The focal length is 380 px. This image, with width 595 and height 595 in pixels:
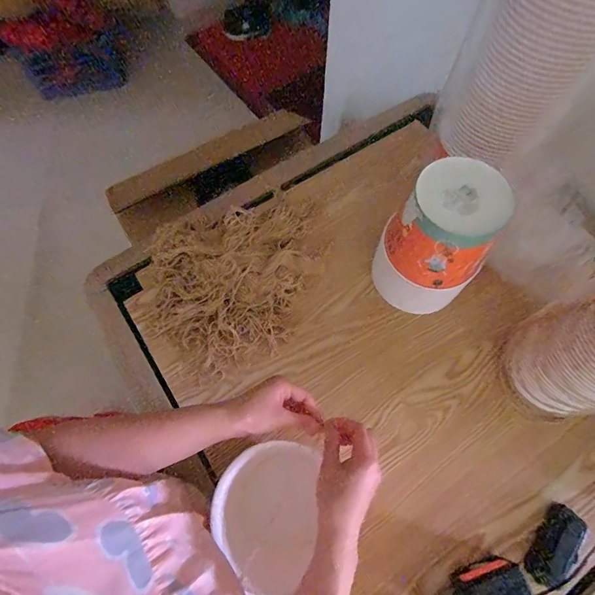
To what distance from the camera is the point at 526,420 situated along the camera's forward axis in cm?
61.5

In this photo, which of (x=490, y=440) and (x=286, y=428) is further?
(x=490, y=440)

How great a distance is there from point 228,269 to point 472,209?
389 millimetres

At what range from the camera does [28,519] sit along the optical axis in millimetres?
253

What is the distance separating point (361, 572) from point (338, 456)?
248 mm

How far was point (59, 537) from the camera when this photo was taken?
256 mm

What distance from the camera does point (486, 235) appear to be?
1.592 feet

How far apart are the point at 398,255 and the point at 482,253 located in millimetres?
116

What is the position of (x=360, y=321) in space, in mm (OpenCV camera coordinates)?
(114, 43, 680)

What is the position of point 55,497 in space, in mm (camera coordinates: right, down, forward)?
(-182, 150, 282)

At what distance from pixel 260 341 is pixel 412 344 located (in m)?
0.266

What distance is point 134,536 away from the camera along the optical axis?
0.305m

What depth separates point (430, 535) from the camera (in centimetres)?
54.3

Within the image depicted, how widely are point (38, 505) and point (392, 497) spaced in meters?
0.477

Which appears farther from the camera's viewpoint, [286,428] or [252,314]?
[252,314]

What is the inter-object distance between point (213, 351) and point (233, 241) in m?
0.197

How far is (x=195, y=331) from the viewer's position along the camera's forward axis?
2.157ft

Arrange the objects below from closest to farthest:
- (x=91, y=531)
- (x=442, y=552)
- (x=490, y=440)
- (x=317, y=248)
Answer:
(x=91, y=531)
(x=442, y=552)
(x=490, y=440)
(x=317, y=248)

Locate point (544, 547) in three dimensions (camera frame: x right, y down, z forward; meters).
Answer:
(0.355, 0.360, 0.542)

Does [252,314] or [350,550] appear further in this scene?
[252,314]

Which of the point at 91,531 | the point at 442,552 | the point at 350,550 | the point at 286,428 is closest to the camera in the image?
the point at 91,531

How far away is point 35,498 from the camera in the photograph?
0.271 meters

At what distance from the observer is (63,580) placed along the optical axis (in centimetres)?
24.3
